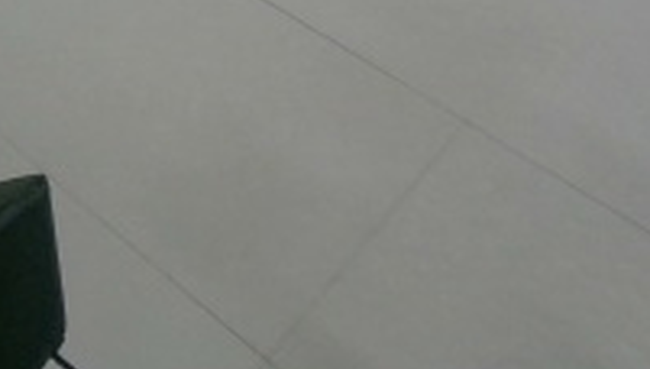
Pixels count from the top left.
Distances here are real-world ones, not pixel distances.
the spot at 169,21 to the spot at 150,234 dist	8.0 centimeters
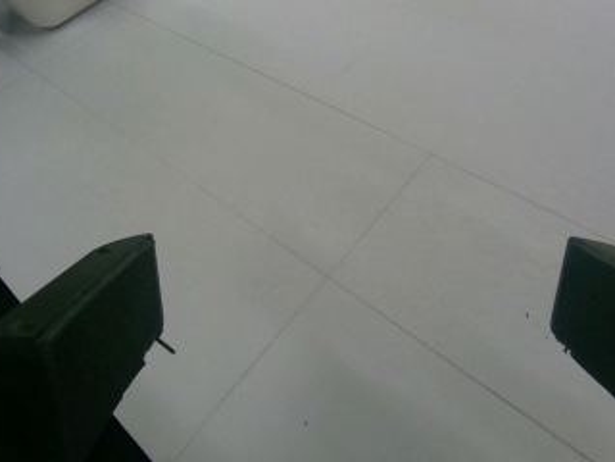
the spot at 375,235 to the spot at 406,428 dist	9.0 centimeters
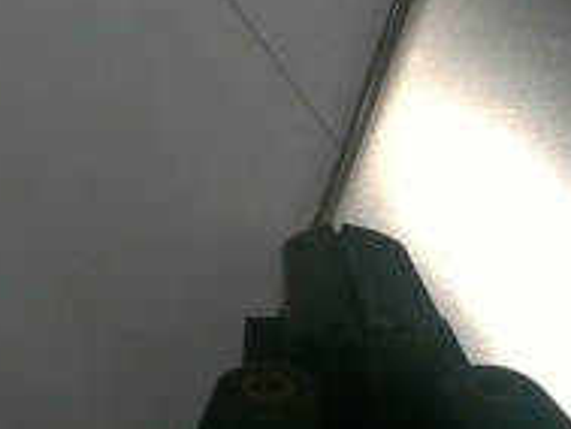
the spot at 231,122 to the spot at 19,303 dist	5.2 centimeters
